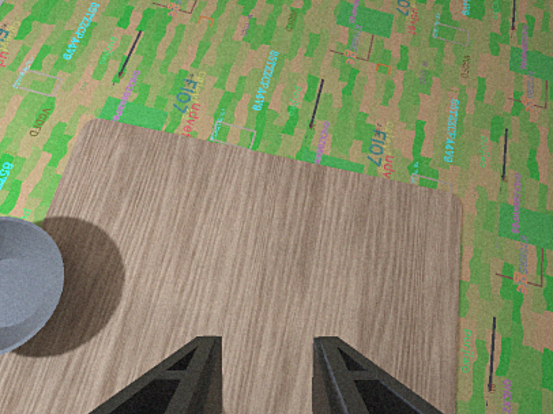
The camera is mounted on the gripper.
The camera sees the surface at 105,130 at a depth of 44.3 cm.
The camera sees the surface at 236,402 at a depth of 36.8 cm.
Between the surface at 180,29 and the surface at 277,326, the nearer to the camera turns out to be the surface at 277,326.
The range from the camera to the surface at 142,150 is 43.9 cm.
Seen from the camera, the surface at 375,158 lies at a depth of 46.3 cm.
